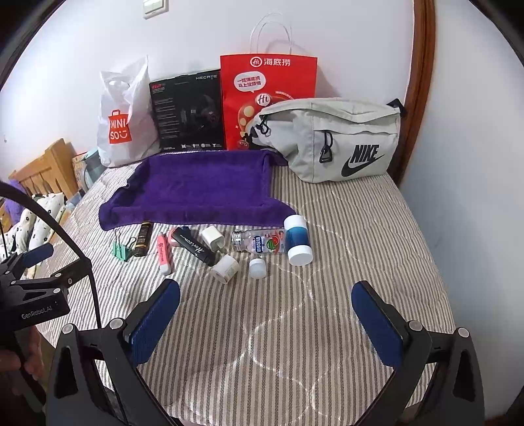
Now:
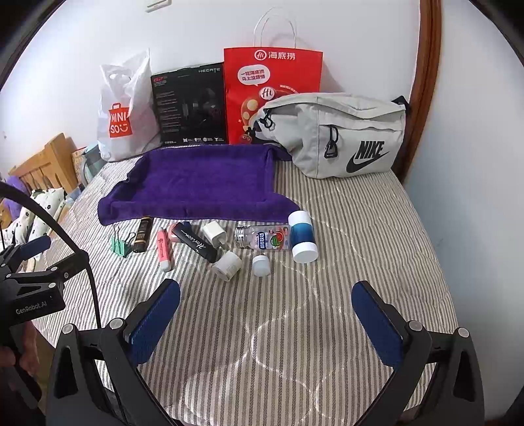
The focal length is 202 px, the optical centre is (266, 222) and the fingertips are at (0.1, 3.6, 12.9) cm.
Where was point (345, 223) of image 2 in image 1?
[340, 226]
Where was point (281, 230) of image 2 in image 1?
[277, 234]
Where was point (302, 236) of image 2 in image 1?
[297, 240]
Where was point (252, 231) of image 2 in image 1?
[249, 235]
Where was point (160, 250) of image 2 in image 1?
[160, 254]
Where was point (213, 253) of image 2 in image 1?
[211, 257]
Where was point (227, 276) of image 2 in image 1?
[224, 279]
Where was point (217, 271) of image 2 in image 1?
[215, 274]
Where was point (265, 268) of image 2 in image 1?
[261, 270]
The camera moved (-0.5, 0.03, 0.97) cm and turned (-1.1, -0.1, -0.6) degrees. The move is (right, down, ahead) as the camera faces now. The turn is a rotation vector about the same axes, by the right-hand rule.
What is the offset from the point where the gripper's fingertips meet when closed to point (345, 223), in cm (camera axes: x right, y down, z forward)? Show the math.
In image 1: (340, 226)
Lens distortion: small
Without the rotation = (340, 226) rotated by (1.1, 0.1, 0.6) degrees = (340, 223)
Shift in x = 340 - 345 = -5 px, too small to triangulate
Estimated depth: about 33.9 cm
Right of the camera: about 14.0 cm
Down from the camera: about 0.1 cm
Offset = (right, down, depth) - fingertips = (14.0, 0.1, 33.9) - (0.1, 3.6, 12.9) = (13.9, -3.5, 21.0) cm
If I closed now, would that point be between the fingertips? no
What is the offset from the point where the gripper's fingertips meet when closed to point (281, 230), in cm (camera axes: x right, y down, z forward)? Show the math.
In image 1: (277, 234)
Lens distortion: small
Without the rotation = (277, 234) rotated by (1.1, 0.1, 0.6) degrees = (277, 230)
Shift in x = 277 - 281 = -4 px, too small to triangulate
Estimated depth: about 28.3 cm
Right of the camera = (x - centre x) * depth / focal length = (281 - 266) * 28.3 / 202 = 2.1 cm
Down from the camera = (y - centre y) * depth / focal length = (230 - 222) * 28.3 / 202 = 1.1 cm
Offset = (right, down, depth) - fingertips = (2.1, 1.1, 28.3) - (0.1, 3.6, 12.9) = (2.0, -2.5, 15.4) cm
If I closed now, would that point be between the fingertips? no
